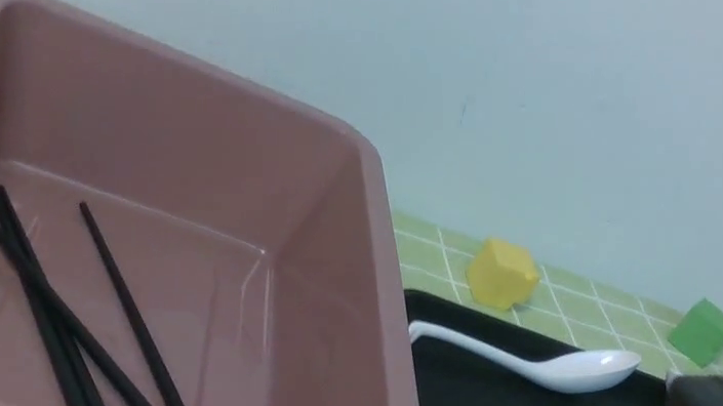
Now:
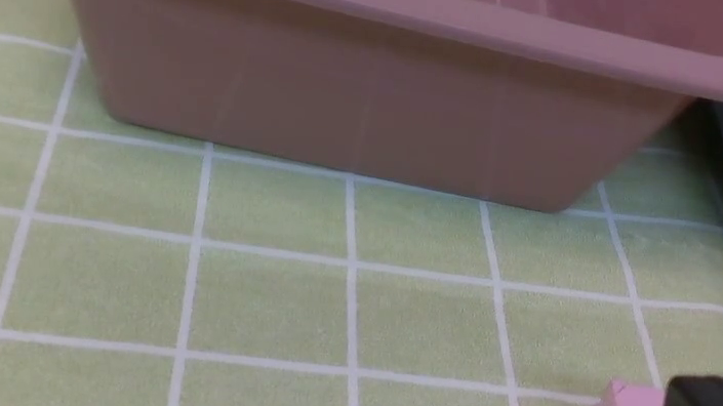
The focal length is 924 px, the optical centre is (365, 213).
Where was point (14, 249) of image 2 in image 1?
out of view
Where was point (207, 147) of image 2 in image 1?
out of view
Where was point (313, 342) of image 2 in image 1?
out of view
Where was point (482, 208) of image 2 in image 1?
out of view
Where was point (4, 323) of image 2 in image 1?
out of view
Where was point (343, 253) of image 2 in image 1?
out of view
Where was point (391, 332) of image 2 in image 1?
out of view
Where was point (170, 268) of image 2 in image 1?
out of view
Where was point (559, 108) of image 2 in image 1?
out of view
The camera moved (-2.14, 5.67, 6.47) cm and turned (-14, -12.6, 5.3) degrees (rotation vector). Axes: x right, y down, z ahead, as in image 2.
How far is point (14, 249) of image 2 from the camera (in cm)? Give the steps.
Same point in image 1: out of view, so can't triangulate
Depth ≈ 25.8 cm
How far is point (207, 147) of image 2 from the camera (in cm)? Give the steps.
Same point in image 1: out of view, so can't triangulate
Depth ≈ 30.3 cm
